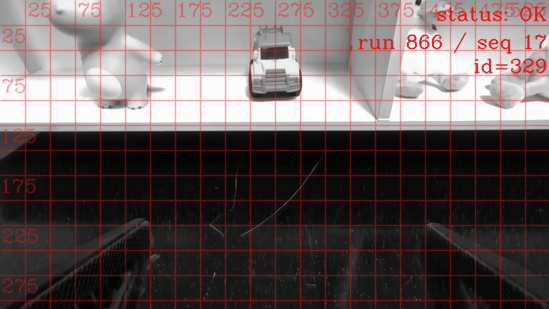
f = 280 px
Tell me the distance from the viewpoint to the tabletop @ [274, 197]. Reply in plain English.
I'd say 340mm.

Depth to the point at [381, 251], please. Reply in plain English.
271mm or so.

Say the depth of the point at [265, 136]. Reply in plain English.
Roughly 467mm from the viewpoint.

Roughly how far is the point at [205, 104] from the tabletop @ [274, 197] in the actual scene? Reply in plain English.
~140mm

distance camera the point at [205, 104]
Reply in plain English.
331mm from the camera.

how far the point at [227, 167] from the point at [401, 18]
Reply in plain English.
Around 271mm.

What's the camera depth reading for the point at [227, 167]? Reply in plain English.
About 397mm.

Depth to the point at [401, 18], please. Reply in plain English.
About 238mm from the camera.

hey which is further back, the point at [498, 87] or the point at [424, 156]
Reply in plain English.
The point at [424, 156] is the farther one.

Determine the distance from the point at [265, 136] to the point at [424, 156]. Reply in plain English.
About 243mm, straight-line.

